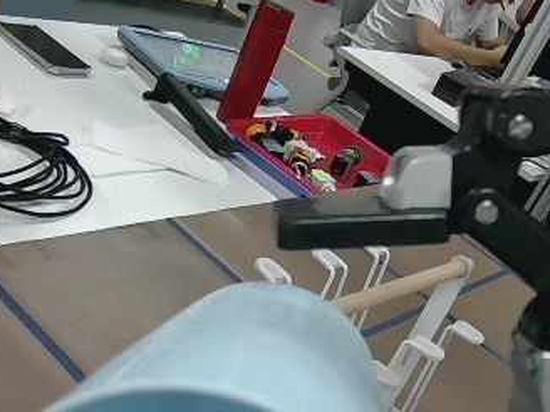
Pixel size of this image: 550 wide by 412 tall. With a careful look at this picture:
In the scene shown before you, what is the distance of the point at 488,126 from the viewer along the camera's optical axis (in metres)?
0.162

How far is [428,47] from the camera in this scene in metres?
2.626

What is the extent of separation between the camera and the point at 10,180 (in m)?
0.952

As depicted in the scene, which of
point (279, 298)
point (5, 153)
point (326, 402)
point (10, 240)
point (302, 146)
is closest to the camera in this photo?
point (326, 402)

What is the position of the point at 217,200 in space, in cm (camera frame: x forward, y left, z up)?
(113.3, 8.3, 0.8)

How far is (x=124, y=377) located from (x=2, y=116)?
101.8 centimetres

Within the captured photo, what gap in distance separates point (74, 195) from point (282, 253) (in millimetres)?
277

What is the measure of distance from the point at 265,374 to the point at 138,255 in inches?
26.21

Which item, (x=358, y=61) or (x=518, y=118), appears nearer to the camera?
(x=518, y=118)

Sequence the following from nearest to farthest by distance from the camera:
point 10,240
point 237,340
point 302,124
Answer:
point 237,340 → point 10,240 → point 302,124

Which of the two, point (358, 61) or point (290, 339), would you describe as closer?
point (290, 339)

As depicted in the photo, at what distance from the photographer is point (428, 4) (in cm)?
267.2

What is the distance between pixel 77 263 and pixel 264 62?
0.683m

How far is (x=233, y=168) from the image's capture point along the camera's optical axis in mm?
1245

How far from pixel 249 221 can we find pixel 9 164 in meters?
0.304

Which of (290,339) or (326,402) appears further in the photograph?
(290,339)

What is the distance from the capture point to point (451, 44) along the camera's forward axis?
2.573m

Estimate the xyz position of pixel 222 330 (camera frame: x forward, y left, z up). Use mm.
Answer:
(169, 11, -27)

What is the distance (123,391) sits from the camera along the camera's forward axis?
0.139 meters

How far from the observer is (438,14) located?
8.753 ft

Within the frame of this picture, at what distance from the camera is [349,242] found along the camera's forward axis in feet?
0.546

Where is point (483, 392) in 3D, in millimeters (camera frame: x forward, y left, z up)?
(821, -225, -202)

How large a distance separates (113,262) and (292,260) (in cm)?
22.6
